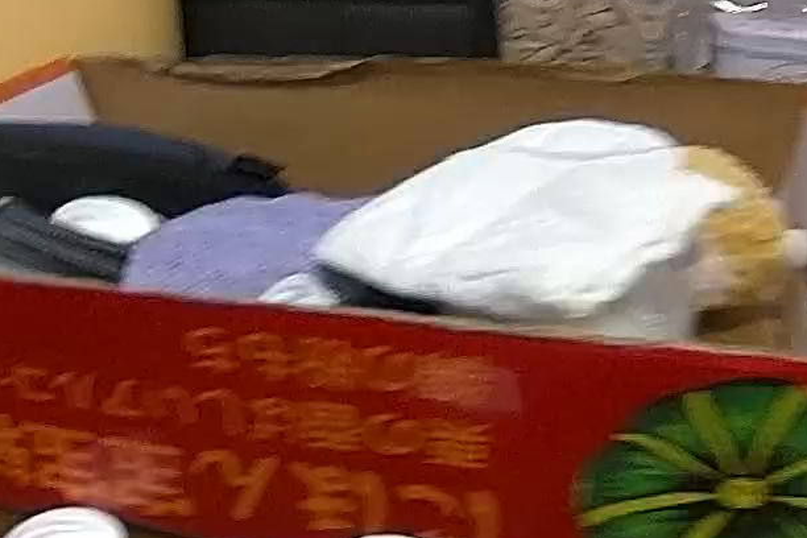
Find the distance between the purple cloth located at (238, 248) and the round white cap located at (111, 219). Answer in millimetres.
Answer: 41
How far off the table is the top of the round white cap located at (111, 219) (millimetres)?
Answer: 56
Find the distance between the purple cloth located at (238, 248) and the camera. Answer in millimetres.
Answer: 275
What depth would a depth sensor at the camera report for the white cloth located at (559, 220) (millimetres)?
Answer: 214
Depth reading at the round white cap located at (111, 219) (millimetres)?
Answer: 281
